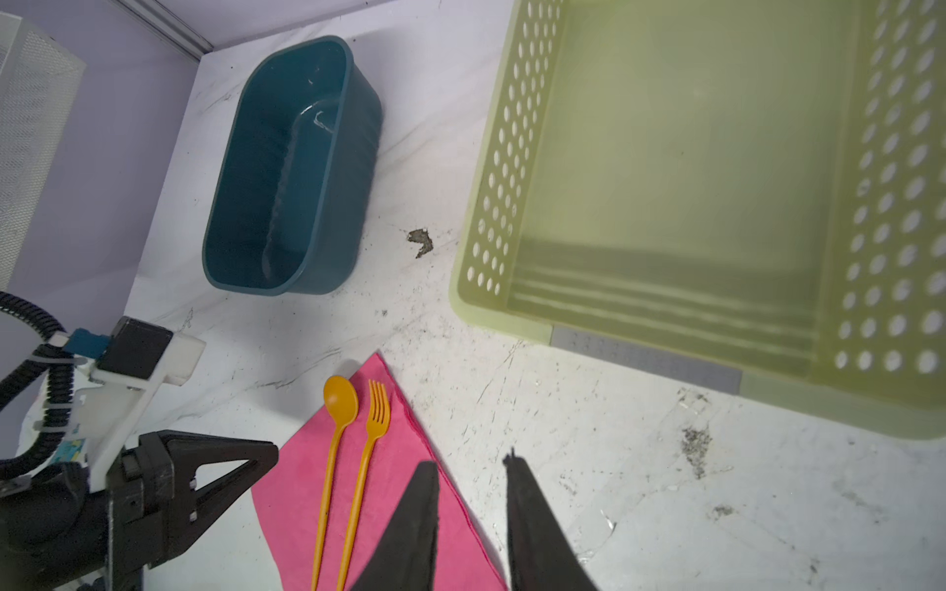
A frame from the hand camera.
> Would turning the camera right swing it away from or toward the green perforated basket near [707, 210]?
toward
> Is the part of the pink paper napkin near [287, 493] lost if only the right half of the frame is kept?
yes
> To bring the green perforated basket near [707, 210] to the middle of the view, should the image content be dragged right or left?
left
